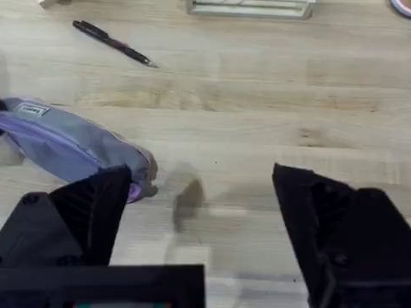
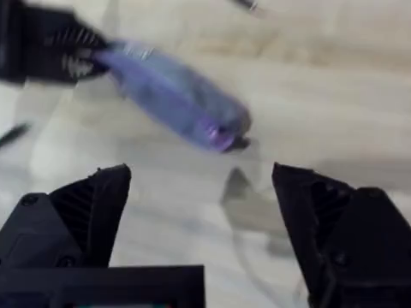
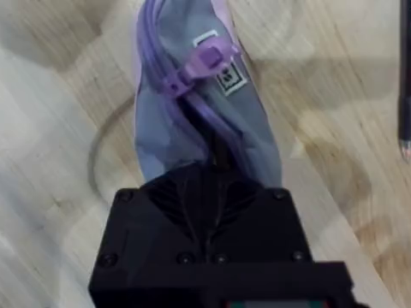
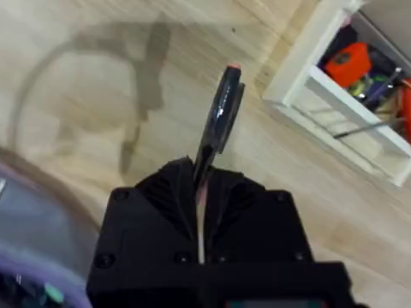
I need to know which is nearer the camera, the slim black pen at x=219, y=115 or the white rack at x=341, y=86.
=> The slim black pen.
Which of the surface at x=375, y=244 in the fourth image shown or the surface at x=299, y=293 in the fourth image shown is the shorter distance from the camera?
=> The surface at x=299, y=293 in the fourth image shown.
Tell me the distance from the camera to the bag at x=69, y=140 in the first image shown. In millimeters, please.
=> 340 mm.
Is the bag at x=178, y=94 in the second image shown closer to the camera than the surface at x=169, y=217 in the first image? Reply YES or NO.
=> YES.
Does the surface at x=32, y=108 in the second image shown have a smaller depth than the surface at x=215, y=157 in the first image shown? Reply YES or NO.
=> NO.
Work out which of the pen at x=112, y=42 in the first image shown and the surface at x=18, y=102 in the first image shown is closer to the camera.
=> The surface at x=18, y=102 in the first image shown.
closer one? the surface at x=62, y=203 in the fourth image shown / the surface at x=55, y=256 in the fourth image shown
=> The surface at x=55, y=256 in the fourth image shown.
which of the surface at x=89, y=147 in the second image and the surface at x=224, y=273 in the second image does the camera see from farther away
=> The surface at x=89, y=147 in the second image.
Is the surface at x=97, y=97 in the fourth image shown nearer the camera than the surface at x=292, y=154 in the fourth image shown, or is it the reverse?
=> The surface at x=97, y=97 in the fourth image shown.
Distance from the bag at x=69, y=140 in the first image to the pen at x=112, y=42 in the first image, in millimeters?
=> 195 mm.
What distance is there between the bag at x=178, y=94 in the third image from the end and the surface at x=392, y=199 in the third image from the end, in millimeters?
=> 273 mm.
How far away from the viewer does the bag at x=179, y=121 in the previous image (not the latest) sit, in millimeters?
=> 186 mm.
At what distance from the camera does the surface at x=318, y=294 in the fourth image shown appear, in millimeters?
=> 97 mm.
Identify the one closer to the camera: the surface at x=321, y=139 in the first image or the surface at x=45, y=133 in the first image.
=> The surface at x=45, y=133 in the first image.
